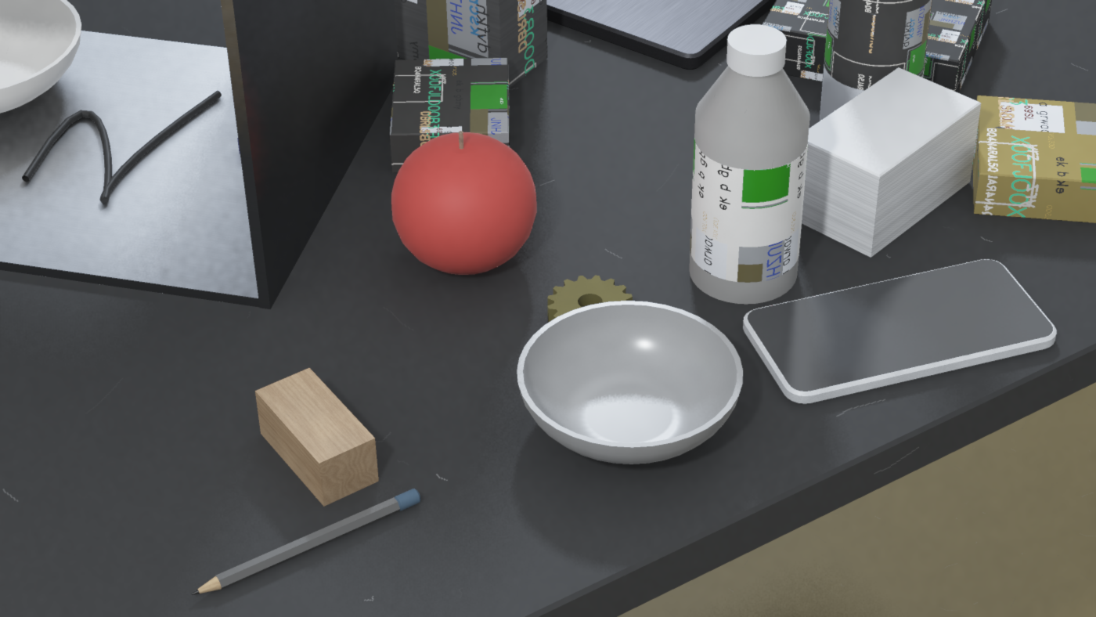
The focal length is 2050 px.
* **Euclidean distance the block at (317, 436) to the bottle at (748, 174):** 264 mm.
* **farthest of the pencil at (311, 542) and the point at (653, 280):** The point at (653, 280).
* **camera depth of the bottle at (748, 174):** 1071 mm.
